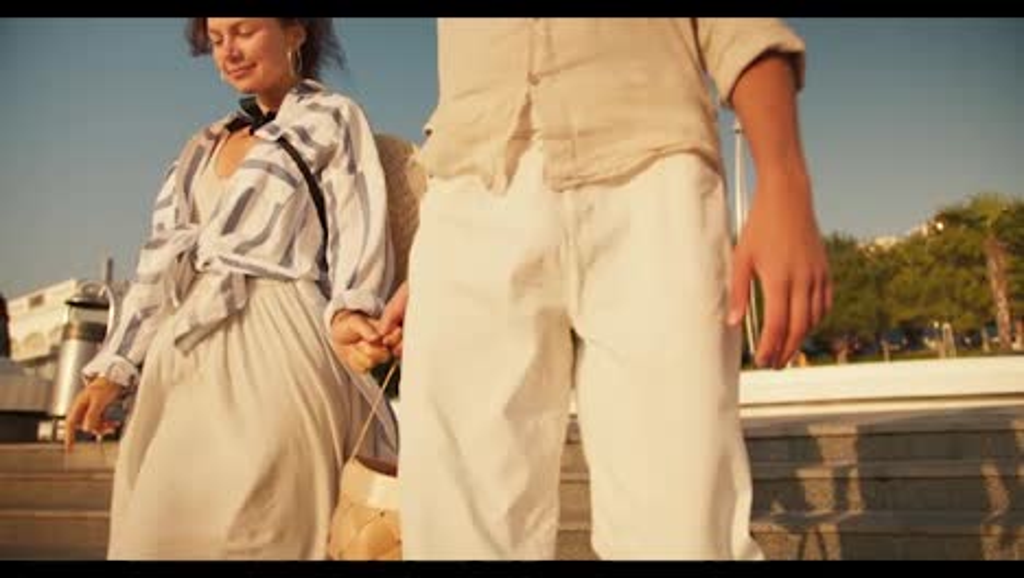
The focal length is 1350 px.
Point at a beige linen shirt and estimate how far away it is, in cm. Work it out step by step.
Pixel: (587, 88)
Opposite edges: (429, 119), (801, 58)
Apparent size = √((801 - 429)² + (119 - 58)²) = 377 px
True size ≈ 51.0 cm
Depth = focal length × true size / apparent size = 1350 × 51.0 / 377 = 182.6 cm
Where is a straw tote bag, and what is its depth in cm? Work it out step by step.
Pixel: (366, 504)
Opposite edges: (362, 559), (392, 364)
Apparent size = √((392 - 362)² + (559 - 364)²) = 197 px
True size ≈ 33.2 cm
Depth = focal length × true size / apparent size = 1350 × 33.2 / 197 = 227.5 cm
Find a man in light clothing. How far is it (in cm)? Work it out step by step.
Pixel: (596, 281)
Opposite edges: (534, 557), (653, 18)
Apparent size = √((653 - 534)² + (557 - 18)²) = 552 px
True size ≈ 72.9 cm
Depth = focal length × true size / apparent size = 1350 × 72.9 / 552 = 178.3 cm
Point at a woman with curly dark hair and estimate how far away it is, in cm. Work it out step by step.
Pixel: (248, 311)
Opposite edges: (204, 557), (300, 18)
Apparent size = √((300 - 204)² + (557 - 18)²) = 547 px
True size ≈ 104.2 cm
Depth = focal length × true size / apparent size = 1350 × 104.2 / 547 = 257.2 cm
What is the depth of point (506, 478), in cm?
178.9
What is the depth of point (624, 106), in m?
1.802
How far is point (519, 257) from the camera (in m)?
1.779
